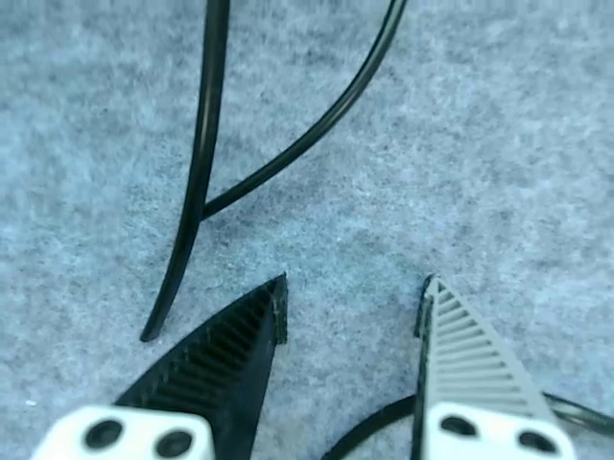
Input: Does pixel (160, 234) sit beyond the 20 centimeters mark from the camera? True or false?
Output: false
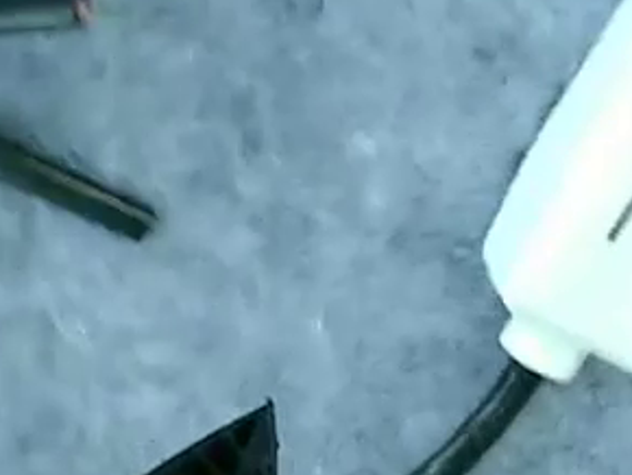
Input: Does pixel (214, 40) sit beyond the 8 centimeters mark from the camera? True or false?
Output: true
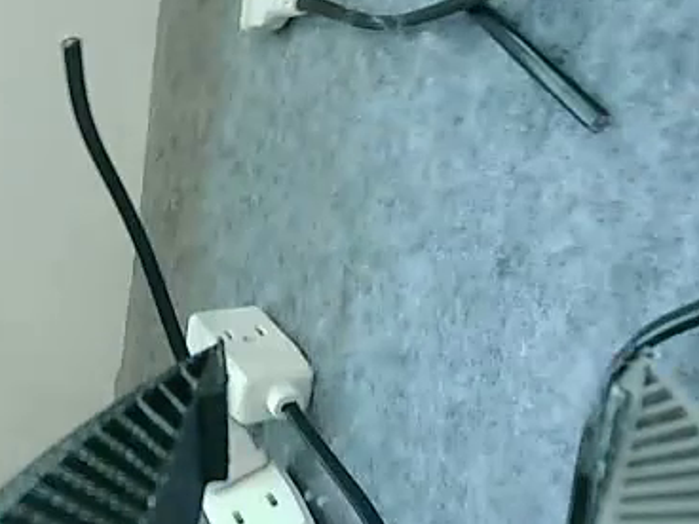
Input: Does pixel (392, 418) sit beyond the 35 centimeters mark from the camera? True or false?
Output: false
